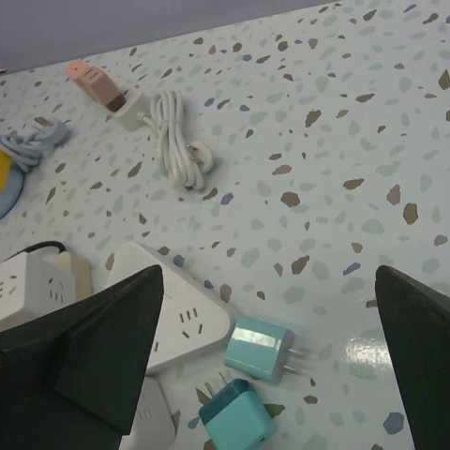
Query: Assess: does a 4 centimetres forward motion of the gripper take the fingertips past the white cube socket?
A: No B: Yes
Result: A
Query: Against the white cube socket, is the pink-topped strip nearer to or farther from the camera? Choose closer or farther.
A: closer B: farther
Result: B
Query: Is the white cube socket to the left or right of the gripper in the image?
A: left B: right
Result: A
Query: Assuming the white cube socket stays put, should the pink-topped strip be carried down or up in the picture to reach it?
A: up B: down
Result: B
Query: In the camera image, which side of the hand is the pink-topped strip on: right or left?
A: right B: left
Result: B
